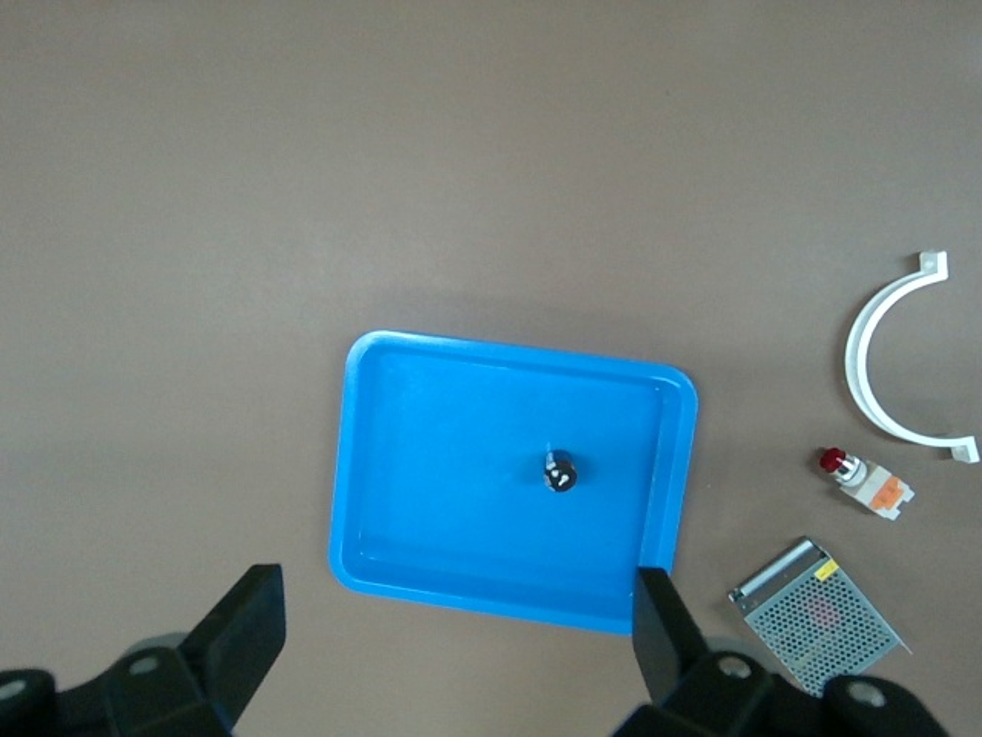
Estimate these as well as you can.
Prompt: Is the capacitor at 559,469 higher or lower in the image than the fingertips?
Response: In the image, the capacitor at 559,469 appears higher than the fingertips.

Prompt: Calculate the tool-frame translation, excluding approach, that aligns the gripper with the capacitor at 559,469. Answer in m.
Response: The in-plane displacement from the gripper axis to the capacitor at 559,469 amounts to 0.068 meters right and 0.057 meters down.

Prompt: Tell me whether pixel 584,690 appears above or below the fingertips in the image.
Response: In the image, pixel 584,690 is below the fingertips.

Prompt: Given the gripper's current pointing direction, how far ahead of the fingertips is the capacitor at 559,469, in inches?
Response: Counting only the direction the gripper points, the capacitor at 559,469 is ahead of the jaw tips by 14.9 inches.

